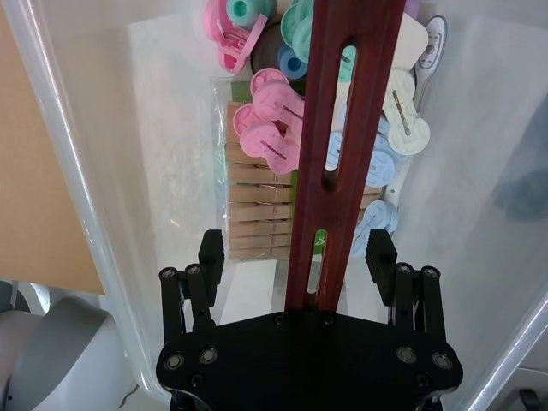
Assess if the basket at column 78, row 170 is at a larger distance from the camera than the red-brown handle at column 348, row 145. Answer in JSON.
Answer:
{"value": true}
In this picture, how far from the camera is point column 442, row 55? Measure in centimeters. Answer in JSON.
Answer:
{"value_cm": 21.6}
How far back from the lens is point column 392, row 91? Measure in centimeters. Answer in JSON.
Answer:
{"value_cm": 20.8}
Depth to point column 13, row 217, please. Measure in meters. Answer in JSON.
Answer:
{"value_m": 0.406}
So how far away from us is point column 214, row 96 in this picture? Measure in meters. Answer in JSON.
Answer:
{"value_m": 0.234}
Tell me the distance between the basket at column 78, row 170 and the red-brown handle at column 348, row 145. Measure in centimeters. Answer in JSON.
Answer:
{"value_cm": 9.8}
